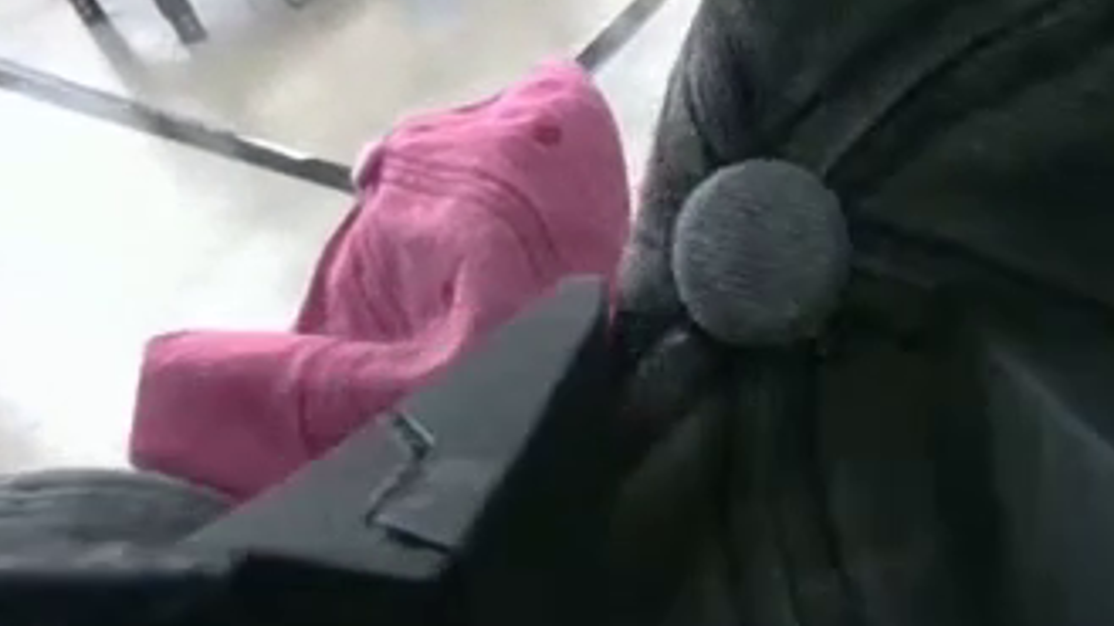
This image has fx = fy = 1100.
the top button - width: 16 mm.
